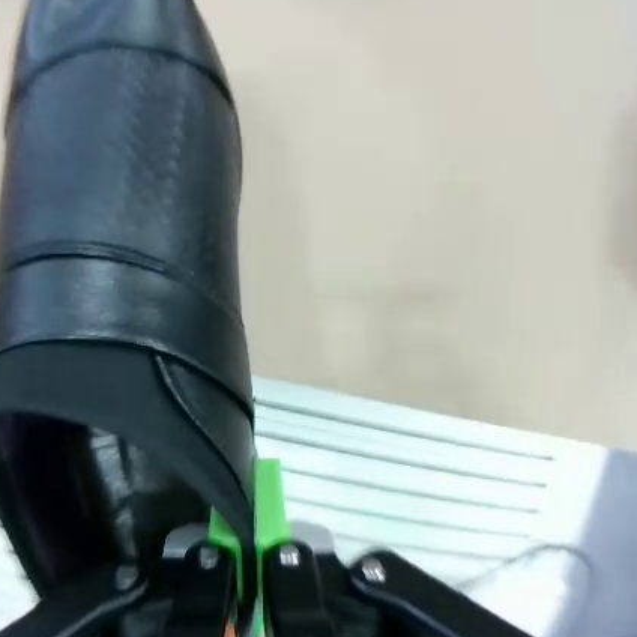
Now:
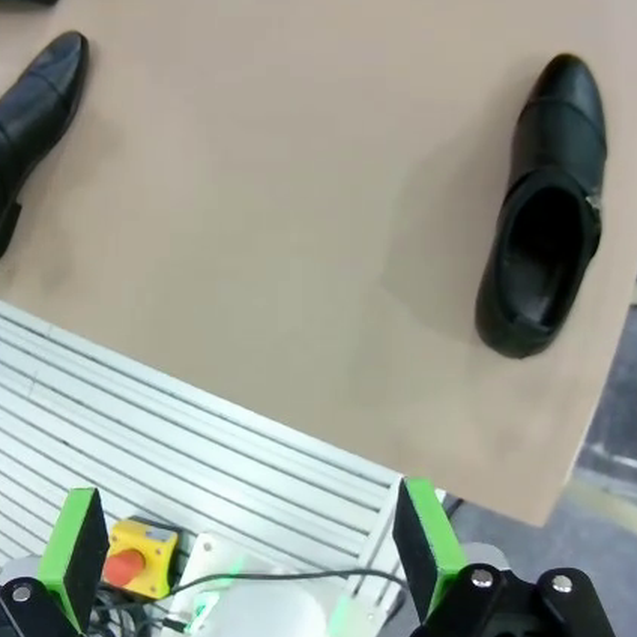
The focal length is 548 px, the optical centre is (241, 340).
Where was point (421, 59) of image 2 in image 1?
[594, 14]
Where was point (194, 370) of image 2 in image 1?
[419, 391]
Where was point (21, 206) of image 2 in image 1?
hidden
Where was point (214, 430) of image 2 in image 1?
[367, 445]
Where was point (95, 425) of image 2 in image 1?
hidden
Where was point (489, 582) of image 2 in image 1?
on the gripper
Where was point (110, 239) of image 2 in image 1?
[270, 232]
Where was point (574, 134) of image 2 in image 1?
out of view
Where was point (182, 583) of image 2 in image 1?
hidden
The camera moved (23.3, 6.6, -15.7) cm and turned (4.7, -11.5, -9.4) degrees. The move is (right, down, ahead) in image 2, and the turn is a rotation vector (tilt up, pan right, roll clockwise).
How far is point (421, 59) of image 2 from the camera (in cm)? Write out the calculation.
Match in image 1: (594, 14)
Lens distortion: too large to triangulate
Estimated depth ≈ 43.7 cm
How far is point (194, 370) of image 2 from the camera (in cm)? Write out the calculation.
Match in image 1: (419, 391)
Lens distortion: too large to triangulate
Estimated depth ≈ 49.9 cm
